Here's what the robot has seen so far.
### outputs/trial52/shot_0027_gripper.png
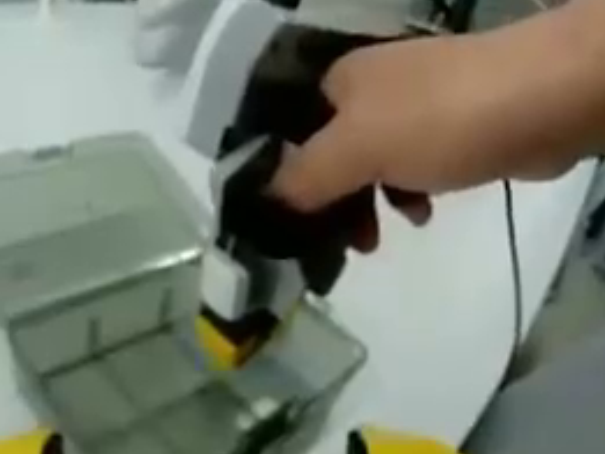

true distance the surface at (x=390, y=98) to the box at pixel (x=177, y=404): 19.7 cm
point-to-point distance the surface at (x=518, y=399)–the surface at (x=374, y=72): 28.9 cm
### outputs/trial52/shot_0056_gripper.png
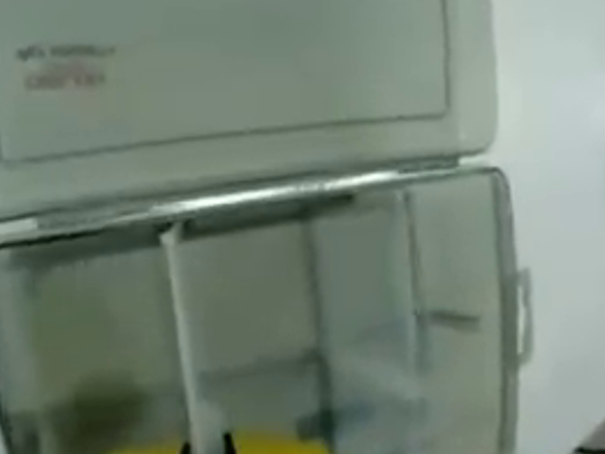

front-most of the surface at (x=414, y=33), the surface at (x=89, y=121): the surface at (x=89, y=121)
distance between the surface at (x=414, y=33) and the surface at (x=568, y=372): 23.3 cm
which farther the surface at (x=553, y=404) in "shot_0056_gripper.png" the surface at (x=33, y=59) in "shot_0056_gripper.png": the surface at (x=553, y=404) in "shot_0056_gripper.png"
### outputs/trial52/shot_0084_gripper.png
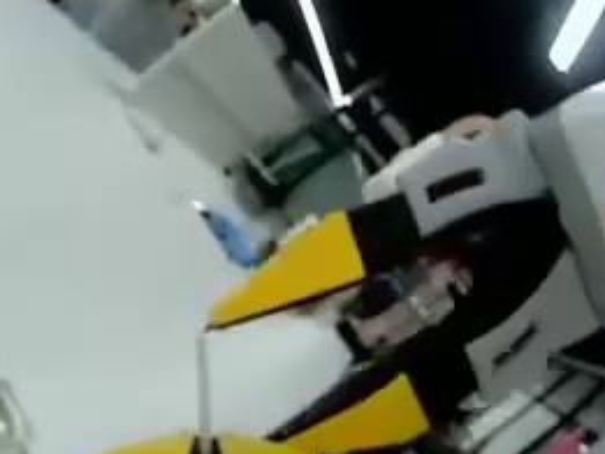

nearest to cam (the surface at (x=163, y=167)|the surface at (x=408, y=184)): the surface at (x=408, y=184)
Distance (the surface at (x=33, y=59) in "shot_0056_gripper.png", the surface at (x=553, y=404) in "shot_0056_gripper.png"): 31.0 cm
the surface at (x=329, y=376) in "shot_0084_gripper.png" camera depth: 121.9 cm
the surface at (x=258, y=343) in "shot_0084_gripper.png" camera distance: 85.3 cm
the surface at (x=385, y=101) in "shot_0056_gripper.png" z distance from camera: 14.8 cm
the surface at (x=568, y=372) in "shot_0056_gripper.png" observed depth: 26.7 cm
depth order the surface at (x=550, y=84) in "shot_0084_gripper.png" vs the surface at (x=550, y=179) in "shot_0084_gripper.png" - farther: the surface at (x=550, y=84) in "shot_0084_gripper.png"
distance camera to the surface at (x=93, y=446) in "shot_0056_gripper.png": 13.7 cm
